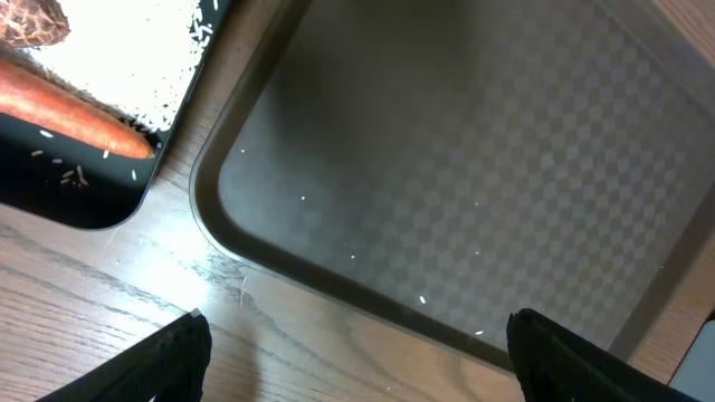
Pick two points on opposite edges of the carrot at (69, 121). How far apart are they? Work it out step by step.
Real size ≈ 2.0 cm
Edge pixels: (63, 134), (80, 100)
Size in pixels = √((80 − 63)² + (134 − 100)²) = 38 px
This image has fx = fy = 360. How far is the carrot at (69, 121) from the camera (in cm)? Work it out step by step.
Distance from the camera = focal length × real size / size in pixels = 360 × 2.0 / 38 = 18.9 cm
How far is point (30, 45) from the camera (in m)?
0.180
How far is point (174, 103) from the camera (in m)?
0.211
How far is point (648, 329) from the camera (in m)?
0.342
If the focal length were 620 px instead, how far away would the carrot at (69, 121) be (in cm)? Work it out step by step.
Distance from the camera = focal length × real size / size in pixels = 620 × 2.0 / 38 = 32.6 cm
